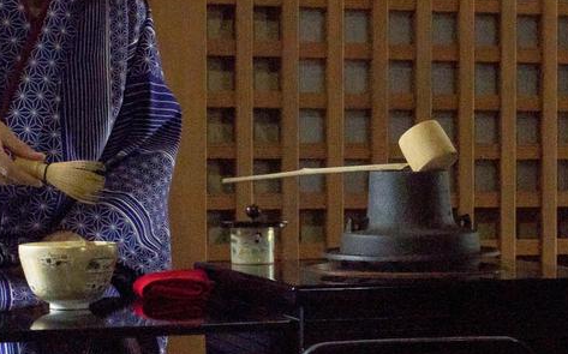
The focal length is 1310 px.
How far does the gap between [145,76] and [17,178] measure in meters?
0.52

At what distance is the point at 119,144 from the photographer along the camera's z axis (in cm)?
245

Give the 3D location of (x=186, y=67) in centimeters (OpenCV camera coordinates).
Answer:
(-26, -29, 347)

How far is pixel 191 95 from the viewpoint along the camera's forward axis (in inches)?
137

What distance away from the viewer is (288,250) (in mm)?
3576

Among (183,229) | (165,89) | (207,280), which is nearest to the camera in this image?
(207,280)

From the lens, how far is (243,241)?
2373 mm

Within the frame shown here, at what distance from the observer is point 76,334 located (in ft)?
5.55

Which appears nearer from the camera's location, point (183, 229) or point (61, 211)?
point (61, 211)

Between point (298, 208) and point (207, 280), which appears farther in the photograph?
point (298, 208)

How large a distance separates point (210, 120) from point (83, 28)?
118cm

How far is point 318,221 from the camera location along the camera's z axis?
3.66m

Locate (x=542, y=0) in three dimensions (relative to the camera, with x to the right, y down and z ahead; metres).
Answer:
(0.75, -0.51, 3.78)

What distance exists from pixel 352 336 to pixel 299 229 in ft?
5.50

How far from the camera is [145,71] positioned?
2498 millimetres

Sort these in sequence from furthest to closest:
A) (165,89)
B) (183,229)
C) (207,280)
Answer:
(183,229) > (165,89) > (207,280)

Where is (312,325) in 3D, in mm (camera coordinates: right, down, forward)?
(42, 216, 1911)

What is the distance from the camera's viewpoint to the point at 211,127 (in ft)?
11.7

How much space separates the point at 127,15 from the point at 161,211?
1.25 ft

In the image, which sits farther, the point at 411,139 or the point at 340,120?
the point at 340,120

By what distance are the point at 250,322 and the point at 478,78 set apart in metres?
2.09

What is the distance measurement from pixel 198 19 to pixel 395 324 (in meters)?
1.69

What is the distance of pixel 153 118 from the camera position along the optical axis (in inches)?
96.8
